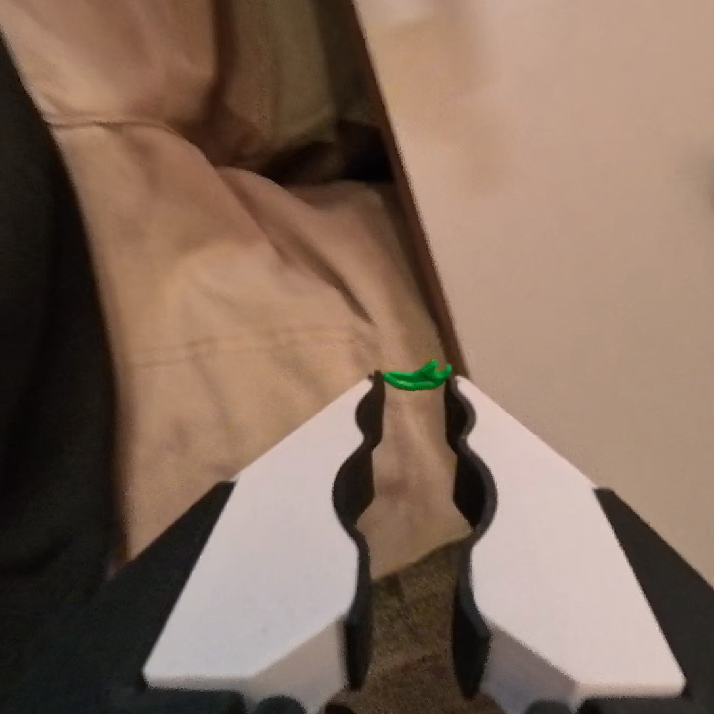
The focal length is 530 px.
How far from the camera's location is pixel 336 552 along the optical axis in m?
0.078

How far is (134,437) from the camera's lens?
0.704 feet

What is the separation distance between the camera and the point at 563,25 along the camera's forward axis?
0.547ft

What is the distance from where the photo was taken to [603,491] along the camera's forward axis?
86mm

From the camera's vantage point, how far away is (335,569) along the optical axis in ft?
0.245

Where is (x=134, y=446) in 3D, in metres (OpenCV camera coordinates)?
(-0.085, 0.037, 0.214)

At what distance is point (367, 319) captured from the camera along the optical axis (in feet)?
0.701

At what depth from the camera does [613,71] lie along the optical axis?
0.547 feet

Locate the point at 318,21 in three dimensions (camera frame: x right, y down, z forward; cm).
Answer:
(-1.4, -14.4, 26.1)

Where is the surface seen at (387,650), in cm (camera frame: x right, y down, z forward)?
(5.7, 53.9, 89.4)

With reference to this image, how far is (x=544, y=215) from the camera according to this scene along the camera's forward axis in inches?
6.67

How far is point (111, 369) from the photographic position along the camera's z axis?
20.4 centimetres
